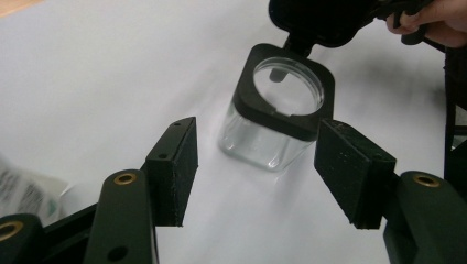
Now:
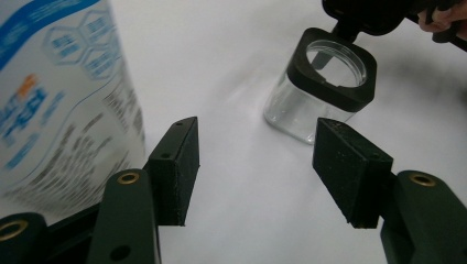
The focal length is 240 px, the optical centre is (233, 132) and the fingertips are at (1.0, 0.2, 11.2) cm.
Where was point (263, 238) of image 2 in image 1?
out of view
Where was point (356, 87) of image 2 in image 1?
[312, 113]
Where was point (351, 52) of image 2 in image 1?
[307, 68]
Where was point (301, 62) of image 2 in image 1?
[246, 90]
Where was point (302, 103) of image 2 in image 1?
[256, 132]
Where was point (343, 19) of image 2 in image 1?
[294, 31]
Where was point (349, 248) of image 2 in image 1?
out of view
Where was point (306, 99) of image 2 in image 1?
[259, 129]
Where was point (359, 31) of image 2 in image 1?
[314, 43]
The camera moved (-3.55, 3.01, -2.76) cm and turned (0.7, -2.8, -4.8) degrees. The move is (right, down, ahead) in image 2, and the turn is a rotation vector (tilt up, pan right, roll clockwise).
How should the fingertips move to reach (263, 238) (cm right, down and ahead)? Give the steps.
Match in image 1: out of view, so can't triangulate
Estimated depth ≈ 19.6 cm
Right of the camera = (x - centre x) * depth / focal length = (263 - 233) * 19.6 / 240 = 2.5 cm
Down from the camera = (y - centre y) * depth / focal length = (238 - 132) * 19.6 / 240 = 8.7 cm
From the fingertips = (right, down, depth) - fingertips = (2.5, 8.7, 19.6) - (1.0, 0.2, 11.2) = (1.5, 8.5, 8.4) cm
Would closing now pinch that exact spot? no
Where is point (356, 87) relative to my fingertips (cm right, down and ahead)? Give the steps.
Match in image 1: (312, 113)
Lens distortion: small
Without the rotation = (312, 113) rotated by (-0.7, 2.8, 4.8) degrees = (326, 123)
Parallax in y = 123 - 87 = 36 px
Pixels from centre = 123 - 132 = -9 px
Depth = (focal length * move down - pixels from centre * move ahead) / parallax = (240 * 3.01 - (-9) * (-2.76)) / 36 = (722.4 - 24.84) / 36 = 697.56 / 36 = 19.4 cm
Right of the camera = (x - centre x) * depth / focal length = (356 - 233) * 19.4 / 240 = 9.9 cm
Down from the camera = (y - centre y) * depth / focal length = (87 - 132) * 19.4 / 240 = -3.6 cm
From the fingertips = (right, down, depth) - fingertips = (9.9, -3.6, 19.4) - (1.0, 0.2, 11.2) = (8.9, -3.8, 8.2) cm
Would closing now pinch that exact spot? no
